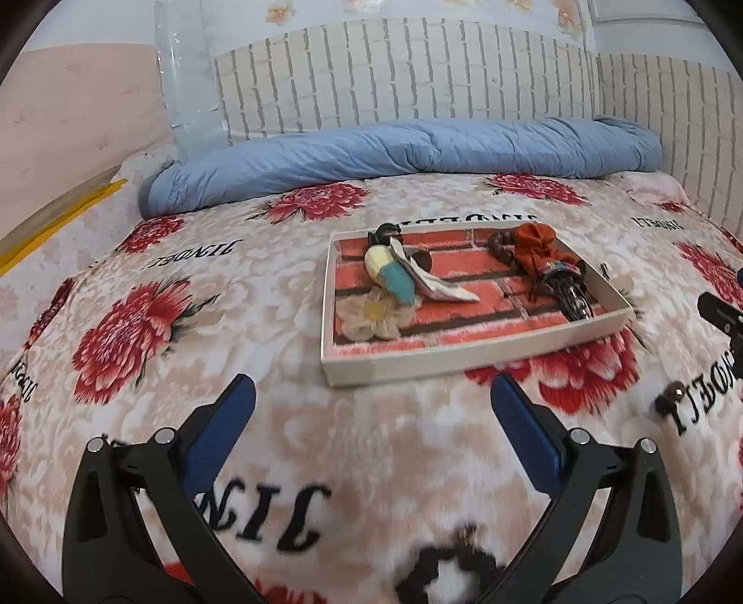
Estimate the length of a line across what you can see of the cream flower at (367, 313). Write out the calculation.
Real span ≈ 7.5 cm
Endpoints: (337, 315), (414, 311)
Span in pixels = √((414 − 337)² + (315 − 311)²) = 77 px
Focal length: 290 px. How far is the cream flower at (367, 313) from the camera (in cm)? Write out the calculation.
Depth = focal length × real span / span in pixels = 290 × 7.5 / 77 = 28.2 cm
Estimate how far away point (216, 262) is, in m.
0.45
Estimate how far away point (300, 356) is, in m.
0.26
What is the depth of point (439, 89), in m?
0.94
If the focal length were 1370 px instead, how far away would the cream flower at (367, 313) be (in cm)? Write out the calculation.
Depth = focal length × real span / span in pixels = 1370 × 7.5 / 77 = 133.4 cm
